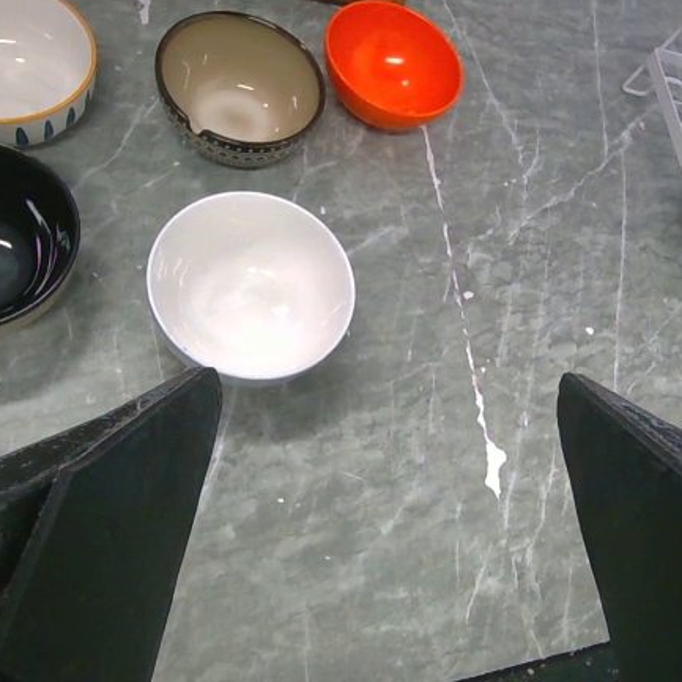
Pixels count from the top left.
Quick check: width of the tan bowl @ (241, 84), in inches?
About 4.5 inches, judging by the image.
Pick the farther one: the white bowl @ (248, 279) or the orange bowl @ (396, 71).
That's the orange bowl.
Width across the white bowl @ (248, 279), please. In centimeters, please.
11.6 centimeters
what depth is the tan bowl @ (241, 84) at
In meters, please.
The camera is 0.454 meters from the tan bowl @ (241, 84).
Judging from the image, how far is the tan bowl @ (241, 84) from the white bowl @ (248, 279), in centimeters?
That's roughly 15.7 centimeters.
